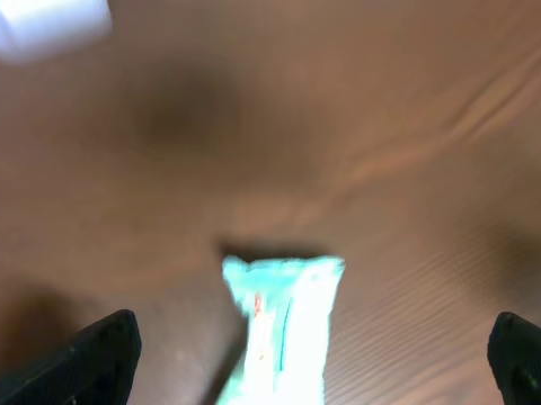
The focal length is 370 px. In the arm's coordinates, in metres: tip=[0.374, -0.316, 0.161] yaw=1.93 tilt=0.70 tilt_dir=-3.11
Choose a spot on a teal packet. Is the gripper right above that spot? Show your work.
Teal packet: pixel (282, 288)
Spot straight below the gripper: (250, 299)
Error right in the image ≈ 0.020 m
Error up in the image ≈ 0.006 m
Image right, in the arm's axes = (cos(yaw), sin(yaw)) = (cos(1.93), sin(1.93)) = (-0.352, 0.936)
Image up, in the arm's axes = (-sin(yaw), cos(yaw)) = (-0.936, -0.352)
Move = error right · image right + error up · image up = 0.020 · (-0.352, 0.936) + 0.006 · (-0.936, -0.352) = (-0.013, 0.017) m
Goal = tip + move = (0.374, -0.316) + (-0.013, 0.017) = (0.361, -0.299) m
Distance to move = √((-0.013)² + 0.017²) = 0.021 m
Lined up (within 0.02 m)? 0.021 ≥ 0.02, so no
